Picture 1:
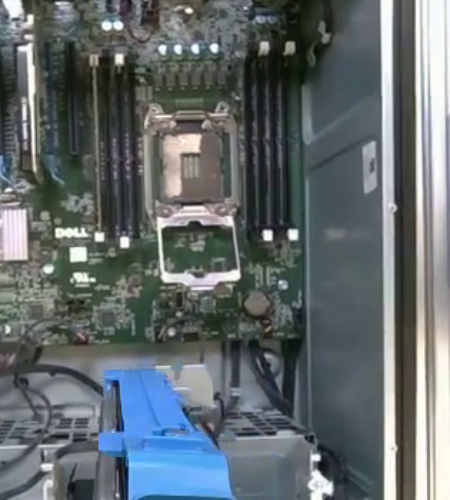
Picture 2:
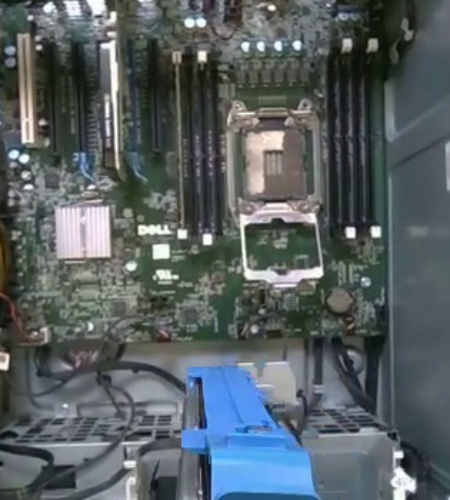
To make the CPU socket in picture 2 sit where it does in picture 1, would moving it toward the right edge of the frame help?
no
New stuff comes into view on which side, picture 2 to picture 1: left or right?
right
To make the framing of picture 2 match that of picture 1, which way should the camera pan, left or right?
right
